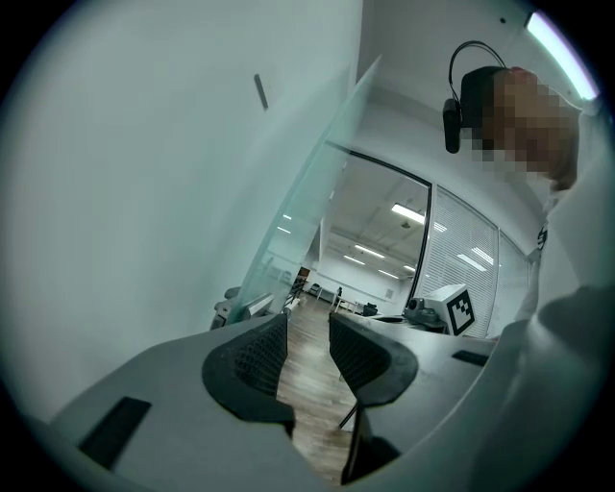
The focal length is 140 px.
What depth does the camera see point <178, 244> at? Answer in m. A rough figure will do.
0.22 m.
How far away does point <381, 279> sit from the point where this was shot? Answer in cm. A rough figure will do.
390 cm.
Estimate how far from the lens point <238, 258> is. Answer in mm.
432 mm.
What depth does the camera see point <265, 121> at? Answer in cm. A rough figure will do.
30 cm.
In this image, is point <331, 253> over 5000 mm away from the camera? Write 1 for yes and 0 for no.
0
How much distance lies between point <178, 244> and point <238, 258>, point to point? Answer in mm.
215 mm.
